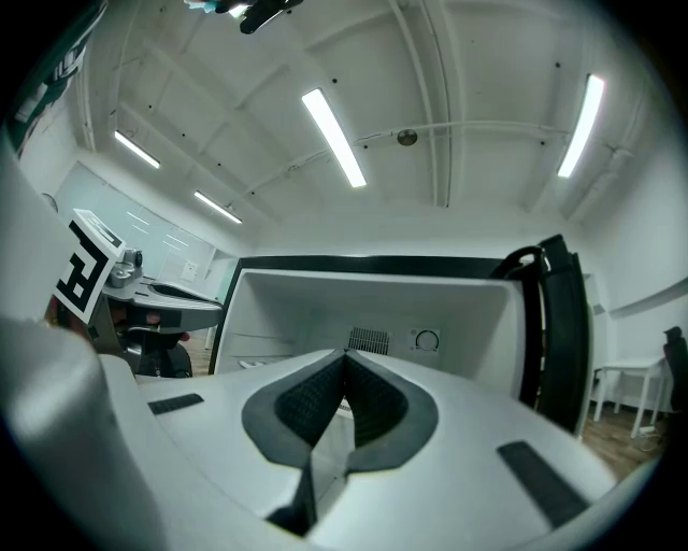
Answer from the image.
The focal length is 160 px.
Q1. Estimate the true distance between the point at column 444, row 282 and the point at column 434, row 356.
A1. 0.220 m

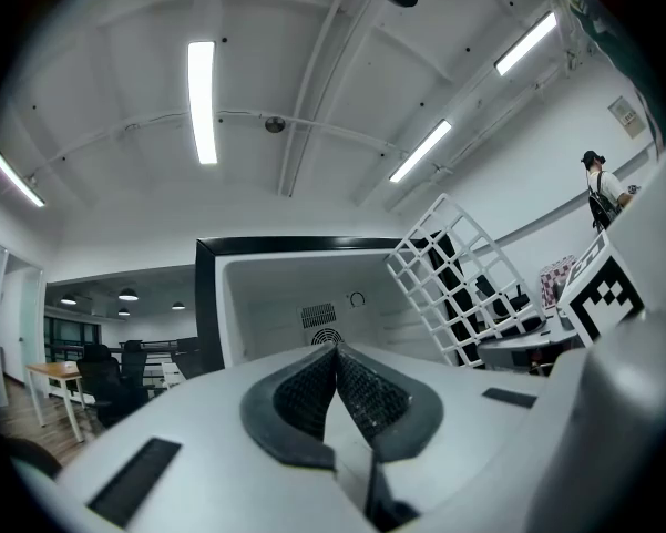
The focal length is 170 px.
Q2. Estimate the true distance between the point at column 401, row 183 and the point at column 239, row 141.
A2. 2.996 m

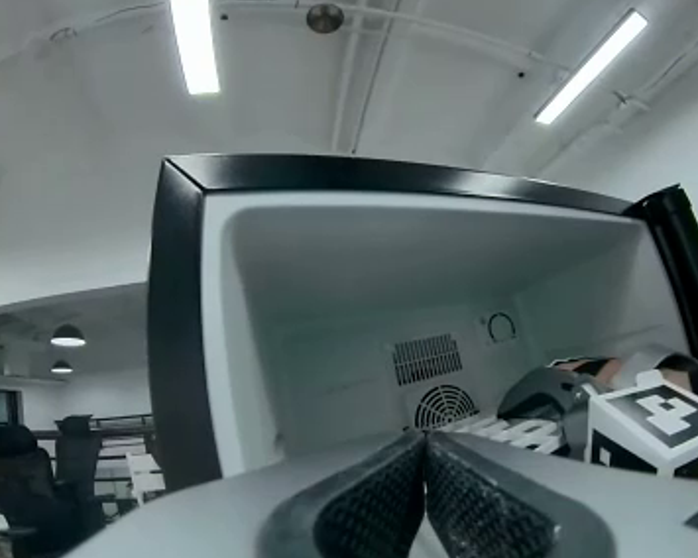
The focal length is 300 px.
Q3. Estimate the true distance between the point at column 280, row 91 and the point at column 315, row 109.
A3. 0.369 m

